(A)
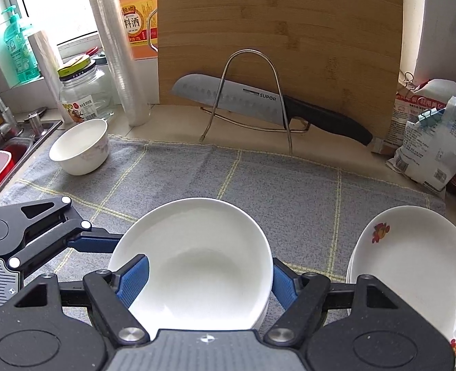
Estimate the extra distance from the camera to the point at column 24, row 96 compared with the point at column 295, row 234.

approx. 12.9 inches

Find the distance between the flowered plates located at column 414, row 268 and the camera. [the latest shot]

approx. 8.4 inches

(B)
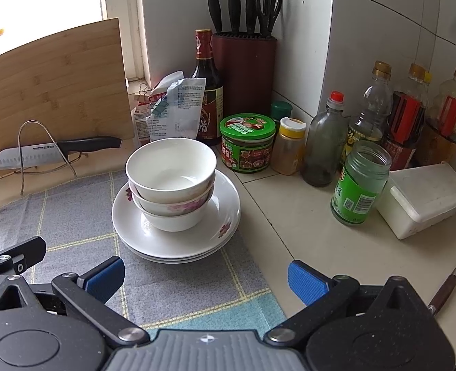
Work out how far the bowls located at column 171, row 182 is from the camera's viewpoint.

approx. 13.1 inches

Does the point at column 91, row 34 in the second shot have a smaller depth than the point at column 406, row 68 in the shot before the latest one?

no

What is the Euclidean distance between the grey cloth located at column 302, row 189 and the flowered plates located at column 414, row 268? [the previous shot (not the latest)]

approx. 6.8 inches

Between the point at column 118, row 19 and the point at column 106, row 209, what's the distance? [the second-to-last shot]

approx. 11.9 inches

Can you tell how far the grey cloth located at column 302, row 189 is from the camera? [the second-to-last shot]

approx. 12.4 inches

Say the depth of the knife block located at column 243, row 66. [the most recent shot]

approx. 18.2 inches

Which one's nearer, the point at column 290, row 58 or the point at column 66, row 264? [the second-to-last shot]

the point at column 66, row 264

